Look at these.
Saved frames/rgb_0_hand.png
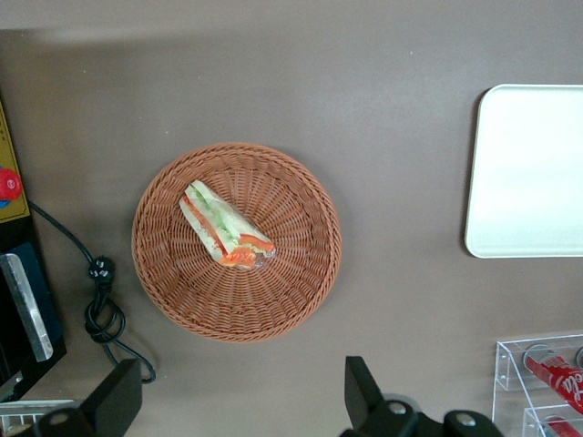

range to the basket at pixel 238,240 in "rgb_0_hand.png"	0.420 meters
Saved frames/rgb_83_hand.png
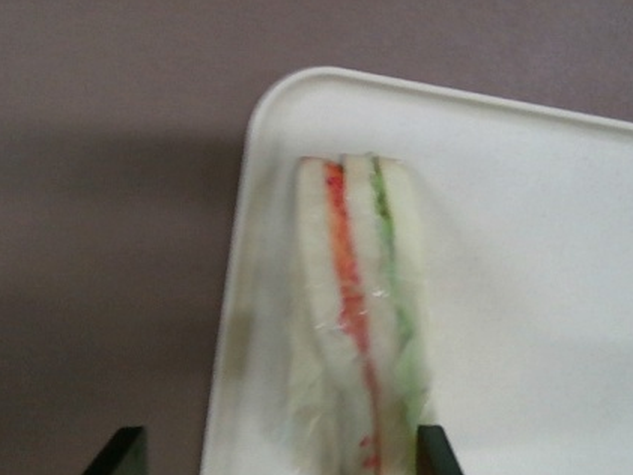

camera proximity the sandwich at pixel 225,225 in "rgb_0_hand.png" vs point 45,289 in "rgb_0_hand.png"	the sandwich at pixel 225,225 in "rgb_0_hand.png"
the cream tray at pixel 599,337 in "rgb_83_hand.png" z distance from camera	0.268 meters
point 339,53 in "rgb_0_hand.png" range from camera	0.505 meters
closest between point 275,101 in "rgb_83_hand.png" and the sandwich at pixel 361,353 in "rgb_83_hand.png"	the sandwich at pixel 361,353 in "rgb_83_hand.png"
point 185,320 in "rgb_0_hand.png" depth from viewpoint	0.520 meters
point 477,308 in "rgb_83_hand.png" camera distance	0.271 meters
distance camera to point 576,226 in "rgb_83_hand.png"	0.259 meters
